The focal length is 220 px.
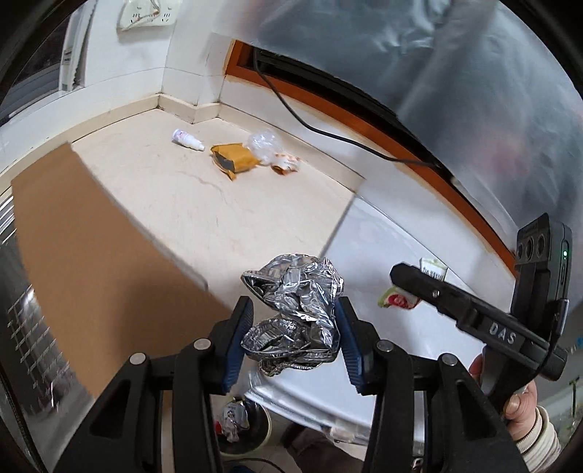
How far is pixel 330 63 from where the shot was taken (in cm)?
25.3

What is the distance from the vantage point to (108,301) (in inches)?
6.41

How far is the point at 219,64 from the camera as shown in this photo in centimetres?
36.0

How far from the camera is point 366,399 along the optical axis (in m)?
0.204

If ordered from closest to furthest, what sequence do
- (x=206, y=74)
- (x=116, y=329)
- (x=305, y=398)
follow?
(x=116, y=329) < (x=305, y=398) < (x=206, y=74)

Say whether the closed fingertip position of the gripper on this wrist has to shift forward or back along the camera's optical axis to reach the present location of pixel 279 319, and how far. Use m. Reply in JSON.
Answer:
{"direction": "back", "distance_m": 0.024}

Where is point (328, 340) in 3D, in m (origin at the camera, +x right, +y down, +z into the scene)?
(0.018, 0.046, 0.102)

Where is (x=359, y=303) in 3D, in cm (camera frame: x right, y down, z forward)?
(9.1, 7.6, 28.5)

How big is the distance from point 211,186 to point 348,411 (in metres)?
0.351

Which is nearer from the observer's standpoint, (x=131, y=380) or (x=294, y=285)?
(x=131, y=380)

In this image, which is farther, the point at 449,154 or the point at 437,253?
the point at 437,253

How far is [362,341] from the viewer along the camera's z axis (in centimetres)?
8.2

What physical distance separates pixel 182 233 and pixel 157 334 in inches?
5.08

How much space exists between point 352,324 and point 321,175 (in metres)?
0.401

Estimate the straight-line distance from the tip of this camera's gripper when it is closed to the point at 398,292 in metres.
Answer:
0.075

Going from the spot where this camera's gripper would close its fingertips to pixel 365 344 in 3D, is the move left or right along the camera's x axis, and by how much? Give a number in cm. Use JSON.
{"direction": "right", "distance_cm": 3.0}

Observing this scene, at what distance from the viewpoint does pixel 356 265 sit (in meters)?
0.327

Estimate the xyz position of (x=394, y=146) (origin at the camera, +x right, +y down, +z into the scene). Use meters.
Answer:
(0.190, -0.185, 0.352)

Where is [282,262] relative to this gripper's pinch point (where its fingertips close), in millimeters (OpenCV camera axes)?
(-5, -25, 5)

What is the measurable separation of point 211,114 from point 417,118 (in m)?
0.449

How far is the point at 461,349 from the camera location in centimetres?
29.8

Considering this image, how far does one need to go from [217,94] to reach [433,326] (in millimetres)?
663

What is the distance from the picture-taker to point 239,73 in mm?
383

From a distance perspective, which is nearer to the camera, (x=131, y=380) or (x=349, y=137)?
(x=131, y=380)

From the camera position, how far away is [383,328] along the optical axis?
27.3 centimetres

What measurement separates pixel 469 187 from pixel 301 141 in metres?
0.339

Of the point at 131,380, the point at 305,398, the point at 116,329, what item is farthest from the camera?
the point at 305,398
